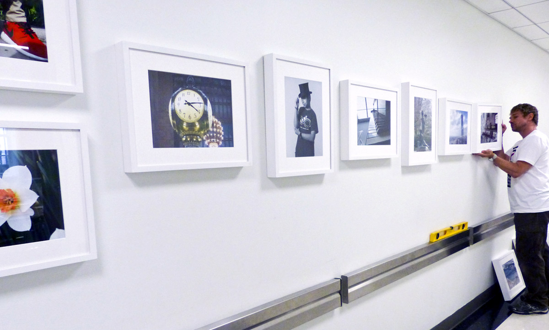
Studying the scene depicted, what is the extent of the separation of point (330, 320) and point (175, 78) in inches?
51.4

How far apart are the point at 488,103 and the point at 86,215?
3025 mm

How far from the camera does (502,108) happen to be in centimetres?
301

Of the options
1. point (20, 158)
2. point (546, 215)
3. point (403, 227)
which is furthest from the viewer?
point (546, 215)

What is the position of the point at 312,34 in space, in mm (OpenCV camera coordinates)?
(175, -599, 1513)

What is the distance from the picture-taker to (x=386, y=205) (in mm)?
1923

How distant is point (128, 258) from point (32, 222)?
280 mm

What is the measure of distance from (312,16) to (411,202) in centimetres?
129

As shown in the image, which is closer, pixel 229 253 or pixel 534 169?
pixel 229 253

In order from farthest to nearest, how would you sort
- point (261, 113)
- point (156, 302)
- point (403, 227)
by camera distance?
point (403, 227) > point (261, 113) > point (156, 302)

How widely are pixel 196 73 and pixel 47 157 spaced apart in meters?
0.51

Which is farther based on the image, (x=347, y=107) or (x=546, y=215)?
(x=546, y=215)

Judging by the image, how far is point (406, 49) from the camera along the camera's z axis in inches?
79.6

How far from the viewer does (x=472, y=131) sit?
8.59ft

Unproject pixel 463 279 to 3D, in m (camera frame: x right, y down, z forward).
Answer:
(1.50, 0.91, 2.63)

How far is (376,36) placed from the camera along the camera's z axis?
1820mm

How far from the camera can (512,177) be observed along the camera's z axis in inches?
109

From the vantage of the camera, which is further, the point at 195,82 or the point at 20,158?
the point at 195,82

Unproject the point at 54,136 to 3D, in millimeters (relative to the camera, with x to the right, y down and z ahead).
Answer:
(-578, -75, 869)

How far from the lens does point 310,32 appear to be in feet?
4.94

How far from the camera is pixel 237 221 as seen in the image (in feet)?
4.18

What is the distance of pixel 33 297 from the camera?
0.87m

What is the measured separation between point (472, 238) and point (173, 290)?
241cm
